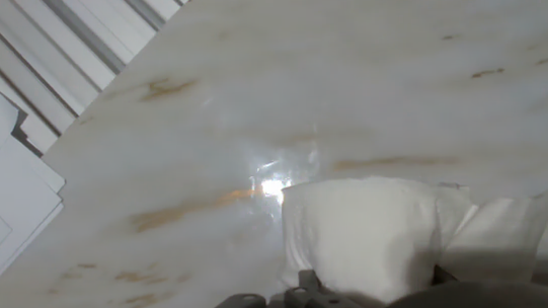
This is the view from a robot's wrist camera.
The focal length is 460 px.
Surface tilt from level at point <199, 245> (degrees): 0
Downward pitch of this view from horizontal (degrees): 77
